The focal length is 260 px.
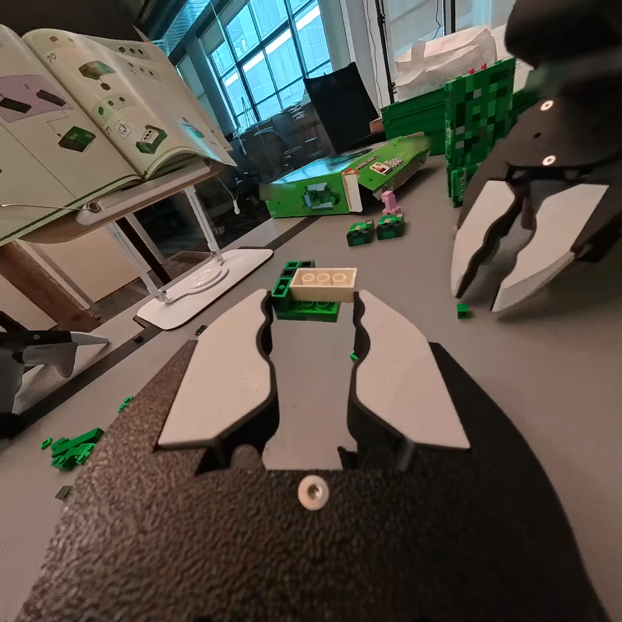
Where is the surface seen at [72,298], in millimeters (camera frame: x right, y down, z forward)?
(-1794, -91, 1962)

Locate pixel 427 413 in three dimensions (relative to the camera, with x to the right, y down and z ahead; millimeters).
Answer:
(31, 27, 69)

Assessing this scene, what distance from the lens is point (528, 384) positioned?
15.6 cm

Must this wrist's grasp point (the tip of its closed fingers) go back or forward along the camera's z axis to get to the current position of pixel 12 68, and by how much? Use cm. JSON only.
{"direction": "forward", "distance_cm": 12.1}

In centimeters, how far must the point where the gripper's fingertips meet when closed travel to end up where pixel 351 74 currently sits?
179.4

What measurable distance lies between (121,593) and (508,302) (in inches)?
9.08

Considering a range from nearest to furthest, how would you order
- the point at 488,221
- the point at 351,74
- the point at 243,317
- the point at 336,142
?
the point at 243,317
the point at 488,221
the point at 336,142
the point at 351,74

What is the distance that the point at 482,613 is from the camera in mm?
37

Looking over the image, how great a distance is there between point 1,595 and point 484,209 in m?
0.41

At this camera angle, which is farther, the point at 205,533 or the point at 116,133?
the point at 116,133

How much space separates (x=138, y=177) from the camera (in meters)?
0.33

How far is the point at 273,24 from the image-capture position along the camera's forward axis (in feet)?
13.22

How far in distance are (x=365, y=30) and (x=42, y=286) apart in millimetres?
4584

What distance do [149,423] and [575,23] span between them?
22.6 cm

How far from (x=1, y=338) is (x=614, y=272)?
1.943 ft

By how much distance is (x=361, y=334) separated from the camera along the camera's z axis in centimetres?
9.9

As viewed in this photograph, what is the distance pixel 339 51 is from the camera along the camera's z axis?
11.493 ft

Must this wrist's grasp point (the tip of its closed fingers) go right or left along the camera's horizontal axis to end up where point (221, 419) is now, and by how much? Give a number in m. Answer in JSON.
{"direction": "left", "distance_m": 0.023}

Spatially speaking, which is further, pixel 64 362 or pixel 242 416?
pixel 64 362

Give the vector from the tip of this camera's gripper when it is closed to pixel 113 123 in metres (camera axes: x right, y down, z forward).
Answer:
(-0.242, -0.219, 0.174)

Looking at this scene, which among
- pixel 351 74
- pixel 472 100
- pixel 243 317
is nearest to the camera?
pixel 243 317

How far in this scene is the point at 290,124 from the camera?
12.186ft

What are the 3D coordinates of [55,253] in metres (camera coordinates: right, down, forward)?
(-2.744, -0.614, 2.804)

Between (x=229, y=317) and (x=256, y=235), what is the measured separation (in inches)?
21.19

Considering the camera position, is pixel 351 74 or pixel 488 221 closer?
pixel 488 221

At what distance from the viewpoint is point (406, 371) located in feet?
0.27

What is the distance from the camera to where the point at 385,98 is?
11.992ft
